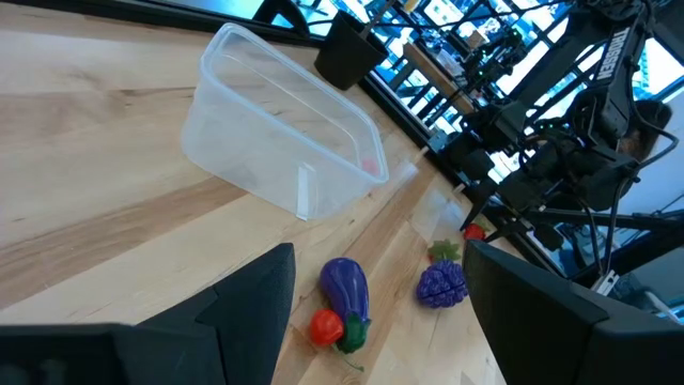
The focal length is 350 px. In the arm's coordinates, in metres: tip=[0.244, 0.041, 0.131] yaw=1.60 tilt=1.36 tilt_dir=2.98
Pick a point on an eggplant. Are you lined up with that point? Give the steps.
Eggplant: pixel (343, 277)
Going straight down, the gripper lands: below the image
Gap right in the image ~ 0.080 m
Gap up in the image ~ 0.110 m
Image right, in the arm's axes = (cos(yaw), sin(yaw)) = (cos(1.60), sin(1.60)) = (-0.029, 1.000)
Image up, in the arm's axes = (-sin(yaw), cos(yaw)) = (-1.000, -0.029)
Move = gap right * image right + gap up * image up = 0.080 * (-0.029, 1.000) + 0.110 * (-1.000, -0.029) = (-0.112, 0.077) m
New position = tip + move = (0.244, 0.041) + (-0.112, 0.077) = (0.132, 0.118) m
Distance to move = sqrt((-0.112)**2 + 0.077**2) = 0.136 m
Lined up (within 0.02 m)? 0.136 >= 0.02, so no
